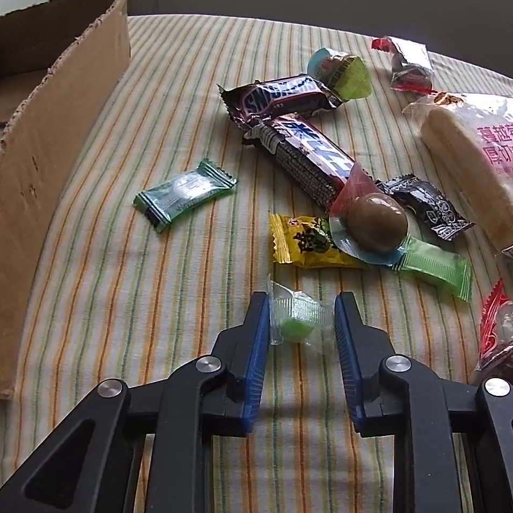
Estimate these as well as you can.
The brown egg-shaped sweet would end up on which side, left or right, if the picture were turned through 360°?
right
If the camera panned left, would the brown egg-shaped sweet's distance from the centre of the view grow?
yes
